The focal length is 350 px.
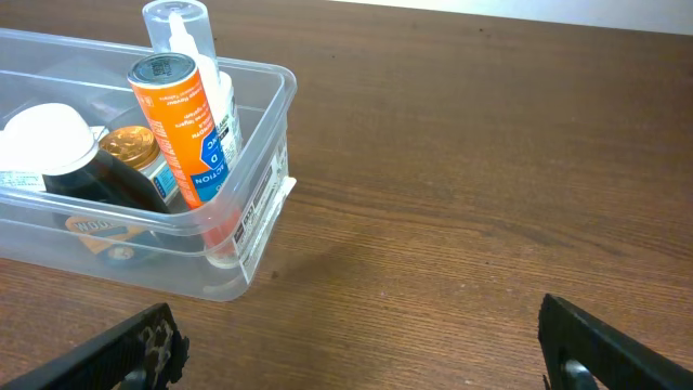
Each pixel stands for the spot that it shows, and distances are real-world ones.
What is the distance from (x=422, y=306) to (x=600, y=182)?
208 mm

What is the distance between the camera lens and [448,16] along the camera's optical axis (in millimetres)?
524

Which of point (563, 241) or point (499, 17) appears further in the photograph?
point (499, 17)

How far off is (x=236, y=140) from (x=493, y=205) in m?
0.204

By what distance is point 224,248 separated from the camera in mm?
183

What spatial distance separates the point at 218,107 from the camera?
20.7 centimetres

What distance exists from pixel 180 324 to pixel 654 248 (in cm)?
32.4

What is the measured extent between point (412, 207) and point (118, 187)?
0.655 ft

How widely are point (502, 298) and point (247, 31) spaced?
447 millimetres

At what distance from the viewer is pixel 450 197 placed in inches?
11.36

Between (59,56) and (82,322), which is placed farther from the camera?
(59,56)

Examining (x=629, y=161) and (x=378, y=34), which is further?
(x=378, y=34)

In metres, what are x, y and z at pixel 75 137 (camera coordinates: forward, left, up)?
(0.171, 0.132, 0.028)

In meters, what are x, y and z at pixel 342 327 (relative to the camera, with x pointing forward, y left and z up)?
(0.217, 0.000, -0.083)

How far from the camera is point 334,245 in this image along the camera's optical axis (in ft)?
0.840

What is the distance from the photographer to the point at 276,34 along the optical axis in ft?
1.553

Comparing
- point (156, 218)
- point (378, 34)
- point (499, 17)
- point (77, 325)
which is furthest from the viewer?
point (499, 17)

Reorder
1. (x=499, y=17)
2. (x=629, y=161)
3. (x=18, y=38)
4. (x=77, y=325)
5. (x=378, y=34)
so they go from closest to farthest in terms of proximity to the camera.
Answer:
(x=77, y=325), (x=18, y=38), (x=629, y=161), (x=378, y=34), (x=499, y=17)

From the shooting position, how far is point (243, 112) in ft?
0.794

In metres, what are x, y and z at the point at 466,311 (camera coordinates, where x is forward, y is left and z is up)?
(0.226, -0.079, -0.076)

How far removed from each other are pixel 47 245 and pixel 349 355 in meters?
0.191

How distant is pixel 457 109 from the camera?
369mm

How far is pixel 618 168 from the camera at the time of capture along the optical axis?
1.043ft
